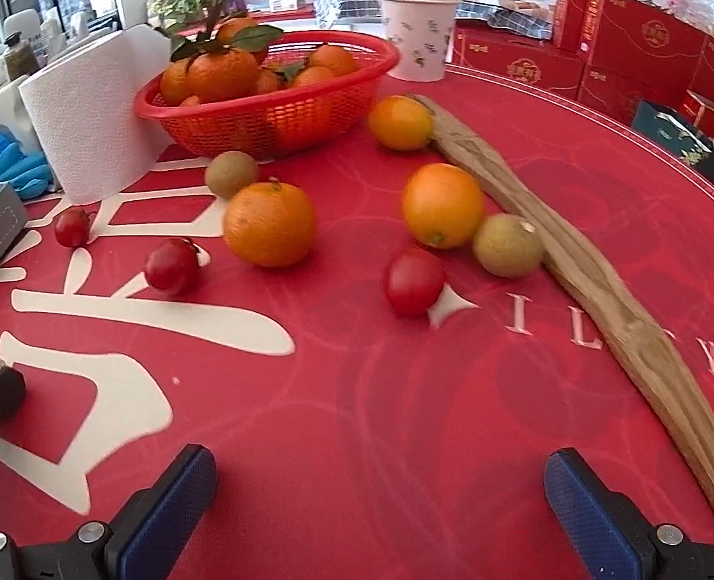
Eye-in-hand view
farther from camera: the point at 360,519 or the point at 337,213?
The point at 337,213

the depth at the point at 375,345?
5.3 inches

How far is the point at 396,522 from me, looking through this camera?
3.8 inches

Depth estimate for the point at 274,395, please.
4.9 inches

